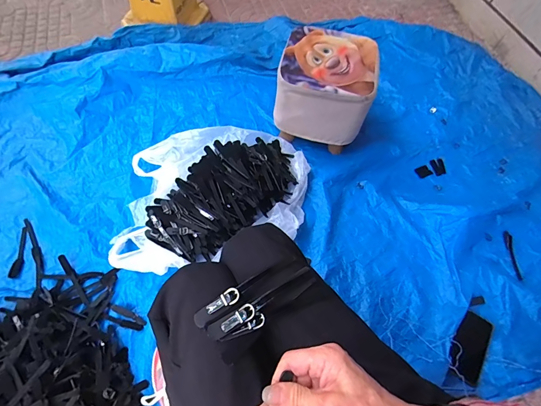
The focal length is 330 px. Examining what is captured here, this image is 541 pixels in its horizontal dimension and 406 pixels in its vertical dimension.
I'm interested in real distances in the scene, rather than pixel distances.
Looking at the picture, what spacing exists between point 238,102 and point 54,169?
0.61 meters

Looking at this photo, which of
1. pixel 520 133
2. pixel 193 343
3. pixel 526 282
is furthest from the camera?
pixel 520 133

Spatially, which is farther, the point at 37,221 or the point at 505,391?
the point at 37,221

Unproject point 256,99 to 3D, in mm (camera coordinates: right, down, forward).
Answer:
(-50, -362, 1160)

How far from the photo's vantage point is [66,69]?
1091 mm

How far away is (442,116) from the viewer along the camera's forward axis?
3.845 feet

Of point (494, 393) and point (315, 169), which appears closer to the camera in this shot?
point (494, 393)

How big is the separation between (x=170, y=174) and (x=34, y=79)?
24.31 inches

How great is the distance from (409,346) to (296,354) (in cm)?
60.4

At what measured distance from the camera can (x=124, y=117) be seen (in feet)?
3.61

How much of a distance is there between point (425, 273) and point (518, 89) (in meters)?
0.85

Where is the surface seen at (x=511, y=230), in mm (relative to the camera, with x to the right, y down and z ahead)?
(698, 79, 957)

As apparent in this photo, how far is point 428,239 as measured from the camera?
915 millimetres

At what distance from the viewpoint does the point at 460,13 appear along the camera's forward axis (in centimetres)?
147.9

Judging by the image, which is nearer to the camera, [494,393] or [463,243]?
[494,393]

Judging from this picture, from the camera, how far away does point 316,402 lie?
0.26 m

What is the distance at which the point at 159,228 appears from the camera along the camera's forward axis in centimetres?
82.8

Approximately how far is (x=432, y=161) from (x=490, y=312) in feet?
1.55

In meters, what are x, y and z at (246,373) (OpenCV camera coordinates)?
(-0.027, 0.190, 0.370)

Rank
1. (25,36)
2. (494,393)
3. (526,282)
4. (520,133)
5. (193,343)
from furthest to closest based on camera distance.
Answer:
(25,36), (520,133), (526,282), (494,393), (193,343)

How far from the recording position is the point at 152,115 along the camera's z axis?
1110mm

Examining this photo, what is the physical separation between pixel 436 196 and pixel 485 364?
45.4cm

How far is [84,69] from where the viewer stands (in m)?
1.09
